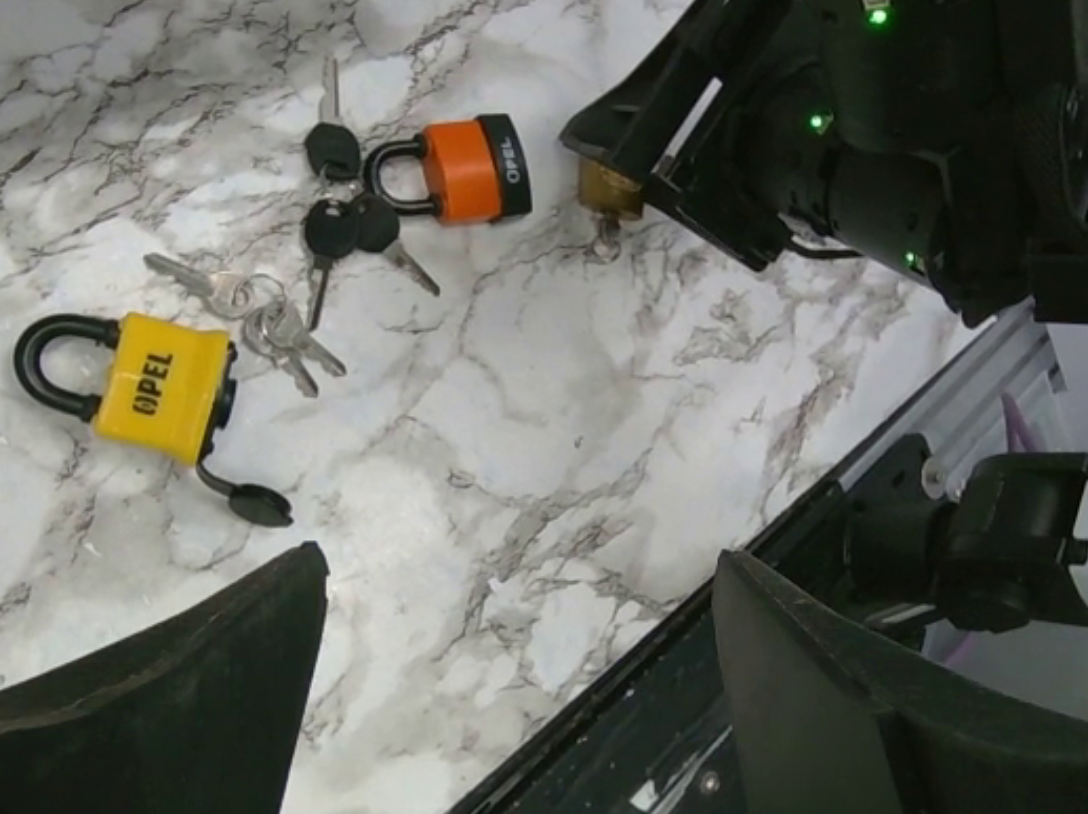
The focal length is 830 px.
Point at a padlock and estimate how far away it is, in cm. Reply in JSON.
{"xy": [167, 398], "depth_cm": 28.0}
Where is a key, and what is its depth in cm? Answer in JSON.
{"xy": [377, 224], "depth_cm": 34.8}
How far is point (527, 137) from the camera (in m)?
0.403
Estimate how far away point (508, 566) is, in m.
0.385
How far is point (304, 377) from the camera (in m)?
0.334
